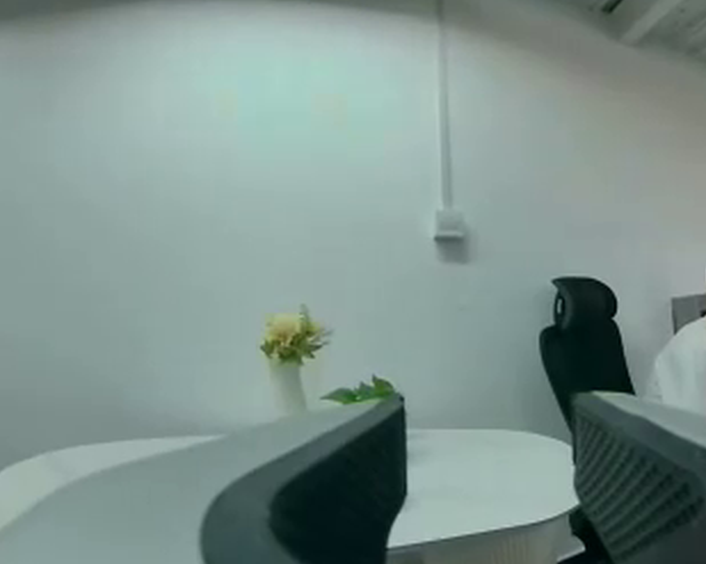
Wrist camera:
Guess how far pixel x=298, y=78 is from the lens. Measure in millimeters. Say it as you would aloud.
One thousand twenty-nine millimetres.

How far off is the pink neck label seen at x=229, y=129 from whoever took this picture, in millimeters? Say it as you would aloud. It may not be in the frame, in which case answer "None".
None

Locate the table with one point. It may not be in the frame, in which case answer "None".
x=471, y=473

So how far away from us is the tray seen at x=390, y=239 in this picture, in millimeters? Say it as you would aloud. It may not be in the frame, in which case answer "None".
None

Pixel x=531, y=62 or pixel x=531, y=455, which one's closer?
Pixel x=531, y=455.

